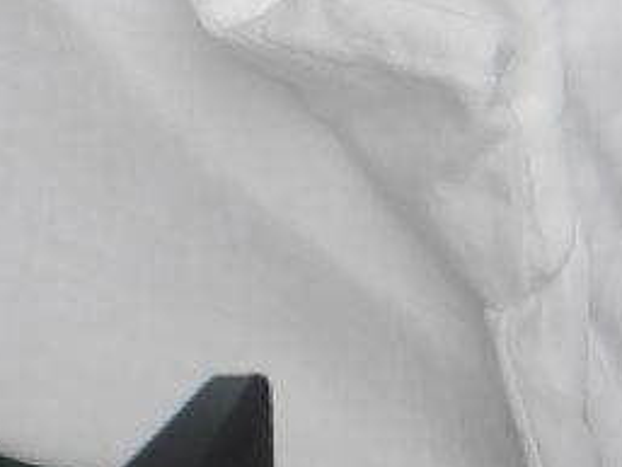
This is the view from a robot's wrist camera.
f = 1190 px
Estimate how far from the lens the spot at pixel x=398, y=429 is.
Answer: 30.5 cm
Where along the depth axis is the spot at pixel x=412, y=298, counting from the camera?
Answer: 30.1 cm
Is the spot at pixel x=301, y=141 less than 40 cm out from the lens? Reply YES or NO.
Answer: YES
